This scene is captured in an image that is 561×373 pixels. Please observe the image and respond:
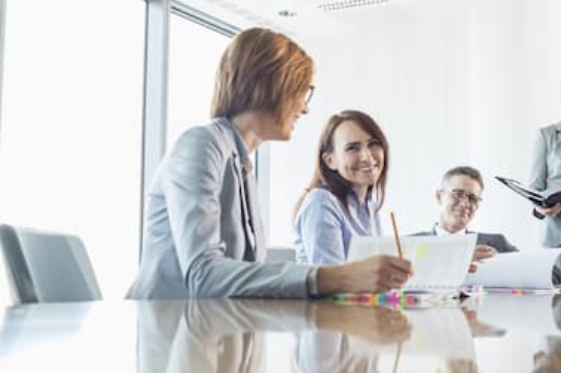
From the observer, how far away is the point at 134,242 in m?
6.65

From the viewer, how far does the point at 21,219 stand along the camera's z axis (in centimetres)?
553

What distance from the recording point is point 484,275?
6.50 ft

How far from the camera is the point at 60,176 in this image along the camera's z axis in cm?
593

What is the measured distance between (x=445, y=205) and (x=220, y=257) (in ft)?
6.02

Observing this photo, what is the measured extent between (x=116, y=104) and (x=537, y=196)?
13.8ft

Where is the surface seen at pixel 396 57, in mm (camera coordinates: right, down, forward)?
(1157, -1287, 7942)

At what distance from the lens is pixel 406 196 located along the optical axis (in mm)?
7642

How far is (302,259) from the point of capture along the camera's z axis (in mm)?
2376

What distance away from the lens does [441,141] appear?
7519 millimetres

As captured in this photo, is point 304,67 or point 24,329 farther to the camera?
point 304,67

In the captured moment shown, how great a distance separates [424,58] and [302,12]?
1353 millimetres

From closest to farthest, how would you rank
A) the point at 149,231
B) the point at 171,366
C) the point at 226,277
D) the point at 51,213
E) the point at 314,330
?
the point at 171,366 < the point at 314,330 < the point at 226,277 < the point at 149,231 < the point at 51,213

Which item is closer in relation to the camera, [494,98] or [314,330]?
[314,330]

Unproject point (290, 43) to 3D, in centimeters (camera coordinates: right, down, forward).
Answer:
(3, -37, 212)

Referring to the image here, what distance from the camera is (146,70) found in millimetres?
6801

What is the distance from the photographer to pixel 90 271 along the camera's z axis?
2.06 meters

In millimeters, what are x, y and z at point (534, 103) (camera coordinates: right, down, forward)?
(2065, -678, 6369)

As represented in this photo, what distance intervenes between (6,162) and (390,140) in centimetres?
368

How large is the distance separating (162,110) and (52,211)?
1.31 metres

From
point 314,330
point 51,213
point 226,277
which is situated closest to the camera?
point 314,330

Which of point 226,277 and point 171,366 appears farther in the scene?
point 226,277

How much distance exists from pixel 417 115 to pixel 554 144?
333cm
